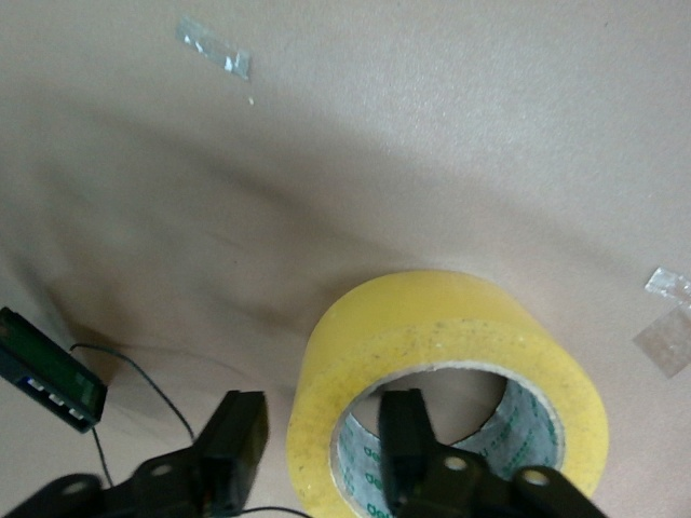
Prompt: What is the true 3D distance from the tape located at [432, 325] to the spot at pixel [645, 496]?
Response: 18.5 cm

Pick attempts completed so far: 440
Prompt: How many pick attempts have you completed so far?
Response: I have completed 440 pick attempts so far.

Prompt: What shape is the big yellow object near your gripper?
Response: A ring, like a short hollow cylinder

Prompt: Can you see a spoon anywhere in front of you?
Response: No, there is no spoon in view.

Prompt: What distance separates the tape located at [432, 325] from the camera?
Response: 12.3 cm

Prompt: What's the length of the vector from the spot at pixel [666, 285] to the spot at pixel [138, 264]?
Response: 22.3 cm

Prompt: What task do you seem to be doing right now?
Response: Grasping a roll of yellow tape

Prompt: Which has the lower depth value, the spot at pixel [243, 389] or the spot at pixel [382, 201]?
Response: the spot at pixel [382, 201]

